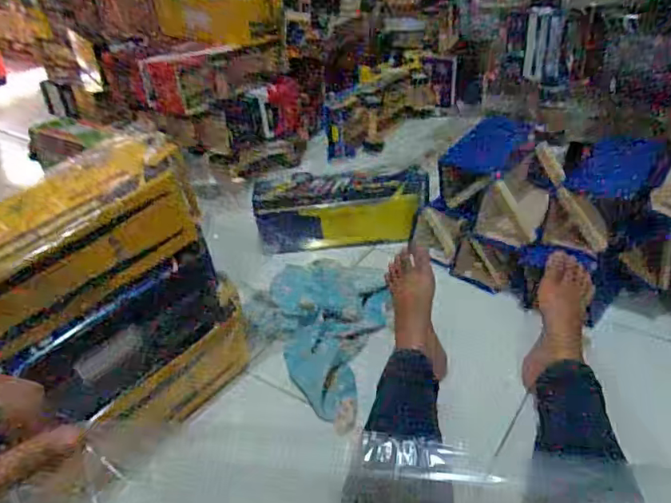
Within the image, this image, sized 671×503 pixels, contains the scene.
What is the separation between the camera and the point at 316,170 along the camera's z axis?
1.540 meters

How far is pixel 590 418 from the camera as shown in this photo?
667 millimetres

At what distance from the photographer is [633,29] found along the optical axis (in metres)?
0.995

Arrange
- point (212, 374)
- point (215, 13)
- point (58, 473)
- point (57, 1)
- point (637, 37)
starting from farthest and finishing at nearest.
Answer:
point (57, 1)
point (215, 13)
point (637, 37)
point (212, 374)
point (58, 473)

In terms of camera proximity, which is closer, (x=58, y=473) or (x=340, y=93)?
(x=58, y=473)

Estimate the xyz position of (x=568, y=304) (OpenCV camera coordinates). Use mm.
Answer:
(338, 77, 784)

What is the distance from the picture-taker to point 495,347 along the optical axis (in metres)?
1.015

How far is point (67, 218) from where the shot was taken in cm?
64.2

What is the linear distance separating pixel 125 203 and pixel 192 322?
20.5 cm

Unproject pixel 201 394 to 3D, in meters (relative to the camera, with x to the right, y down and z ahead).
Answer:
(-0.196, 0.210, 0.811)

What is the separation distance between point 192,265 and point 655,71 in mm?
886

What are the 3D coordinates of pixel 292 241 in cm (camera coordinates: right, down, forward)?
(-8.8, -2.1, 114.0)

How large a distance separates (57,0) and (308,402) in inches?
78.60

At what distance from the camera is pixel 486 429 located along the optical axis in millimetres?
1004

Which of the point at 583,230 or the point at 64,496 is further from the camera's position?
the point at 583,230

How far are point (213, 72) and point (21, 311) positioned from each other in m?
0.796

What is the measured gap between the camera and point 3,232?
0.628 meters

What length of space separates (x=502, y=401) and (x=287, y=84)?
0.940 meters

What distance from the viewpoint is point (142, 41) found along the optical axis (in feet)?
5.129

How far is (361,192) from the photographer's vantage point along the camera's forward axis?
114.5 cm

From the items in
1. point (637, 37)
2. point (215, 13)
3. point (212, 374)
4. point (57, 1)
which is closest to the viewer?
point (212, 374)

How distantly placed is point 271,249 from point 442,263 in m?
0.350

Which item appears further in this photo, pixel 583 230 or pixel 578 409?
pixel 583 230
